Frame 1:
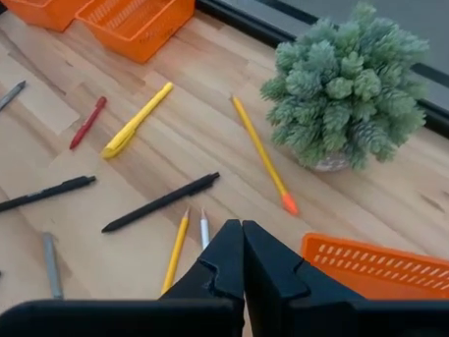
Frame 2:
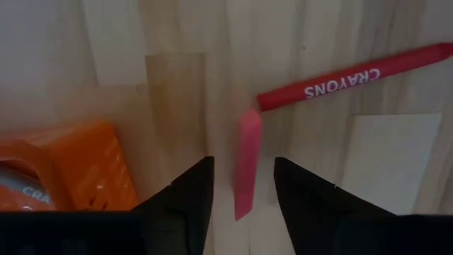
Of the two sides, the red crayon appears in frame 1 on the left.
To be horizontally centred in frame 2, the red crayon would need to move left.
